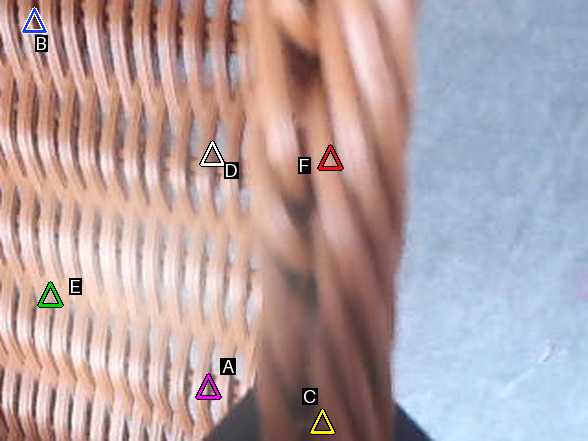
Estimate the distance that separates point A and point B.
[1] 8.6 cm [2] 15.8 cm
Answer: [1]
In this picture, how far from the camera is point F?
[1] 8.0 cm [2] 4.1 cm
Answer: [1]
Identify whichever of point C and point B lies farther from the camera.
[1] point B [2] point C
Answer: [1]
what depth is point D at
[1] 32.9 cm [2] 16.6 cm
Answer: [2]
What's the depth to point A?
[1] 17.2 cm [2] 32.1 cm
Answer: [1]
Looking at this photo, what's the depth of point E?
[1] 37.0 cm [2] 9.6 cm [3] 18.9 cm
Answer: [3]
